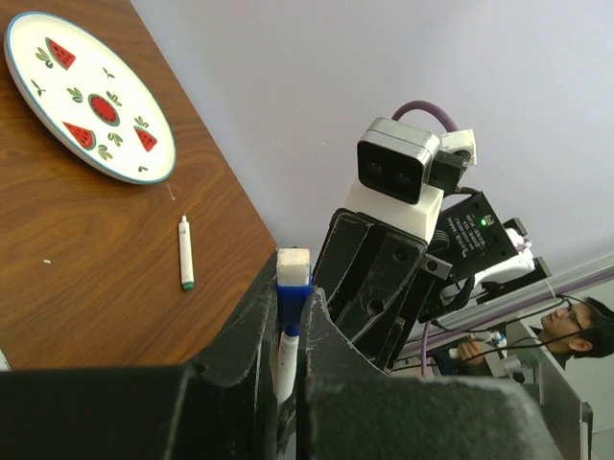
How far off is pixel (179,73) from the plate at (82,67) (centimetres)?
=> 32.2cm
How far off is pixel (142,325) from pixel (508,53) (centimetres)?
=> 68.5cm
How far off is pixel (564,93) from pixel (87,80) (centimetres)?
=> 71.8cm
